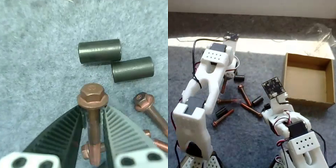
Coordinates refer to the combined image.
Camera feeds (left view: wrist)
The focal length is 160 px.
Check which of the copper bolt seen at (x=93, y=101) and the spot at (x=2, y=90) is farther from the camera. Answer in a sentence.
In this photo, of the copper bolt seen at (x=93, y=101) and the spot at (x=2, y=90), the more distant one is the spot at (x=2, y=90).

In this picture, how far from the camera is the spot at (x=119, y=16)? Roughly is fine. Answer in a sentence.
Relative to the camera, the spot at (x=119, y=16) sits at a depth of 14 centimeters.

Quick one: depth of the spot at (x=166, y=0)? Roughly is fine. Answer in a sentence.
The depth of the spot at (x=166, y=0) is 13 centimeters.

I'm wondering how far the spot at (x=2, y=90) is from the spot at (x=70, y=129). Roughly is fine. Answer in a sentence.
distance from the spot at (x=70, y=129) to the spot at (x=2, y=90) is roughly 10 centimeters

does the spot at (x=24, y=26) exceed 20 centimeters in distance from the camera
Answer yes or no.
No

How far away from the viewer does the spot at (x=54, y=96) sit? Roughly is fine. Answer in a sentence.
The range from the camera to the spot at (x=54, y=96) is 17 centimeters.

